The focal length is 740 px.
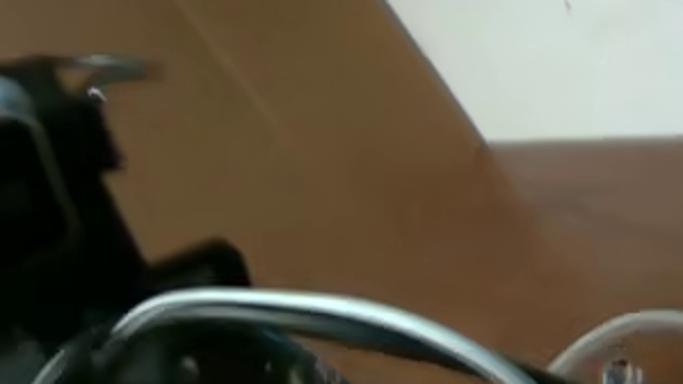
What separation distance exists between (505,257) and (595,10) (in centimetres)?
25.8

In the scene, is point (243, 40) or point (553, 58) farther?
point (243, 40)

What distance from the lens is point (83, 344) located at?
18.4 cm

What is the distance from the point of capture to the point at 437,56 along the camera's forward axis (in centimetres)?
100.5

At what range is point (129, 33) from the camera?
3.017ft

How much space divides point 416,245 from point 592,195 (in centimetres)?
26.2

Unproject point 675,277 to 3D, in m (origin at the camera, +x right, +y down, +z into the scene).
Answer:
(0.252, 0.065, 0.533)

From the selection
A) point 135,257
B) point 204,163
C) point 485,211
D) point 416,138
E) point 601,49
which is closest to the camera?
point 135,257

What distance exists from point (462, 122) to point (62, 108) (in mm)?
896

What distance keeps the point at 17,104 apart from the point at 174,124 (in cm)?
76.3

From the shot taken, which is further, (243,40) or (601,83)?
(243,40)

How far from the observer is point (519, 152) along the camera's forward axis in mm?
947

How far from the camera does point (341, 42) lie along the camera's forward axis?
998mm

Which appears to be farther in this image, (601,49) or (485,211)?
(485,211)

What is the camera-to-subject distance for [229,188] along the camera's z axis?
3.141 feet

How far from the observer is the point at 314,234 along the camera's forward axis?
39.08 inches

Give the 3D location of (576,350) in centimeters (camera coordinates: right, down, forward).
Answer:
(17.9, 12.1, 54.6)

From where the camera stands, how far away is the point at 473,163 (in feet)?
3.366

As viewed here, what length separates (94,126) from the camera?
0.204 meters

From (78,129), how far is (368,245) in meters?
0.829

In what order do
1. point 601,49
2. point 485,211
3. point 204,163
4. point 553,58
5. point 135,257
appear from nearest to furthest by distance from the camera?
1. point 135,257
2. point 601,49
3. point 553,58
4. point 485,211
5. point 204,163

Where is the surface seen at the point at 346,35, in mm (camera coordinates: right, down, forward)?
(9, -210, 999)

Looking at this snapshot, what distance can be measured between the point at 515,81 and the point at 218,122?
0.371 meters
